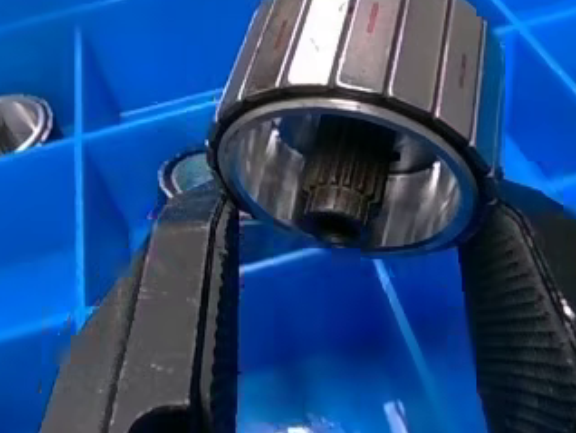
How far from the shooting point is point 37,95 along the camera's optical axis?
0.187 metres

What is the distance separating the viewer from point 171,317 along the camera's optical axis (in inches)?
2.72

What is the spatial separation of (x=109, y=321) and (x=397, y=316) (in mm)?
65

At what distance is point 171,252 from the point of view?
0.256 feet

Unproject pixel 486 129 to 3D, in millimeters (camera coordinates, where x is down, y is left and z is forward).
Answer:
(-10, -22, 82)

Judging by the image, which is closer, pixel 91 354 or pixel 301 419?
pixel 91 354

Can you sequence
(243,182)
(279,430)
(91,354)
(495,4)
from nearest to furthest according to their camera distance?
1. (91,354)
2. (243,182)
3. (279,430)
4. (495,4)

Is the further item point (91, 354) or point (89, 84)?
point (89, 84)

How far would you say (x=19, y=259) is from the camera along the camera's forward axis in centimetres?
17.0

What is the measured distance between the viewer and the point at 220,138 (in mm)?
85

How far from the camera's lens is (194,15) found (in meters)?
0.184

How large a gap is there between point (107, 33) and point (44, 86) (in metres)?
0.023

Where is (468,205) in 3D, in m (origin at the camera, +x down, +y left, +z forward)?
(-0.001, -0.021, 0.085)

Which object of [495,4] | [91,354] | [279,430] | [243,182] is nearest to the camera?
[91,354]

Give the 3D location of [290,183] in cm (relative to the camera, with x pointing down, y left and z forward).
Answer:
(-0.4, 0.0, 9.5)

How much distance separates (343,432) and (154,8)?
0.111 m

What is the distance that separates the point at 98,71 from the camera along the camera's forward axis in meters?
0.187

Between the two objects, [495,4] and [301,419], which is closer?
[301,419]

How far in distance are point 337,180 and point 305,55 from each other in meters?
0.016

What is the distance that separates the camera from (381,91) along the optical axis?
0.077 meters

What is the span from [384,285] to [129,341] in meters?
0.068

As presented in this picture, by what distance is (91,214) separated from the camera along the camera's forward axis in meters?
0.149
